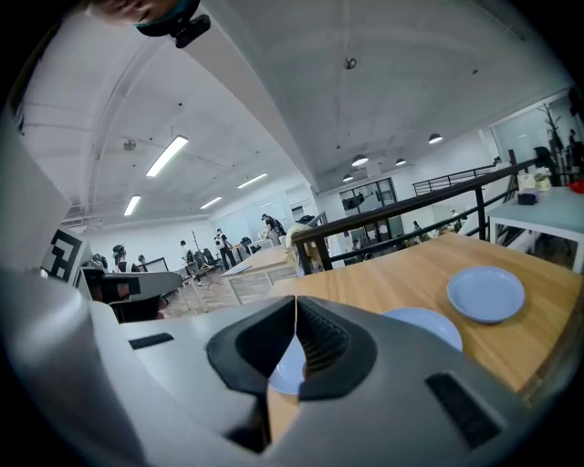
the spot at (235,126) z-depth (m)	2.69
distance camera to the spot at (234,186) (m)	5.29
camera range to the spot at (370,214) (m)	0.79
farther object (the spot at (333,127) | the spot at (244,233))	spot at (244,233)
the spot at (276,185) distance from viewpoint (m)	5.29
